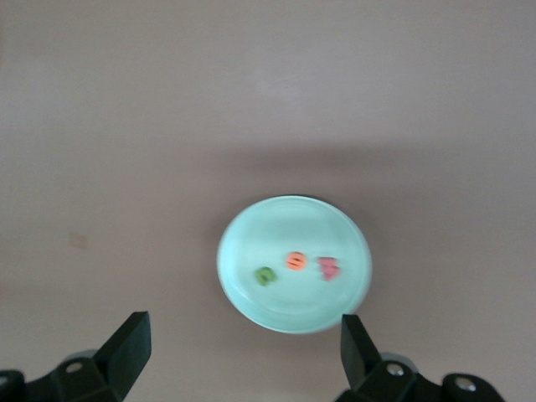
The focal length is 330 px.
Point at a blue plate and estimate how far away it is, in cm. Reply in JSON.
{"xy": [295, 268], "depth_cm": 44.1}
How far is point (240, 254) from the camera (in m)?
0.448
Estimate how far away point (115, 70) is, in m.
0.413
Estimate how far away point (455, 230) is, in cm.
41.5
